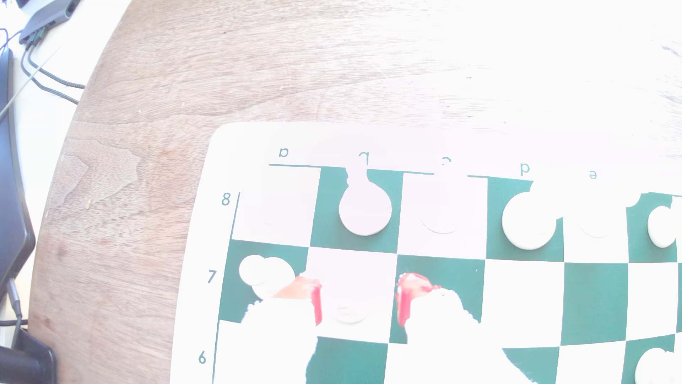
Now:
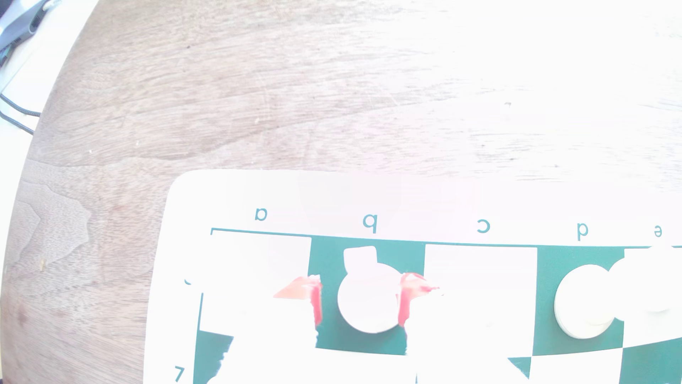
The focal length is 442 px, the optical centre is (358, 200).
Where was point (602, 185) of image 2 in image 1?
[543, 137]
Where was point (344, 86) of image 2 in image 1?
[347, 64]
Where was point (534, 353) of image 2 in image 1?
[487, 257]
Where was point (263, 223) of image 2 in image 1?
[285, 158]
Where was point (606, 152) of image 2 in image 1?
[547, 114]
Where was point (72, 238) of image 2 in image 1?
[121, 179]
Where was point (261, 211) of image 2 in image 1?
[284, 150]
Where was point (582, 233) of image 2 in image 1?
[524, 170]
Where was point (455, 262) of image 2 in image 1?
[425, 186]
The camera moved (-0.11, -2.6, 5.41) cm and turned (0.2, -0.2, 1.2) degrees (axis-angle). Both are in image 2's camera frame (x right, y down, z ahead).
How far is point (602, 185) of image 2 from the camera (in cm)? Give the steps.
Match in image 1: (543, 137)
Lens distortion: too large to triangulate
Depth: about 13.8 cm
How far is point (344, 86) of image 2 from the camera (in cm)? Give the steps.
Match in image 1: (347, 64)
Lens distortion: too large to triangulate
Depth: about 16.4 cm
